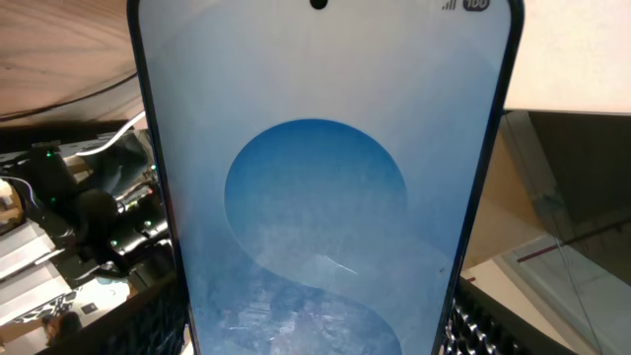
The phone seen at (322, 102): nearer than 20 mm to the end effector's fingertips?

no

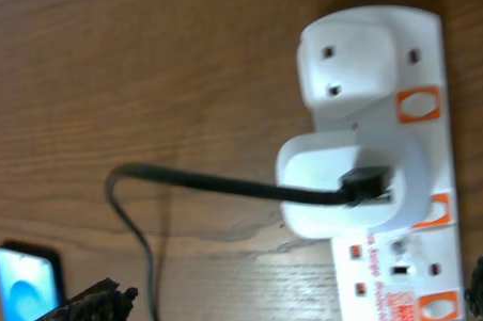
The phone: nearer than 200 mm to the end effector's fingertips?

no

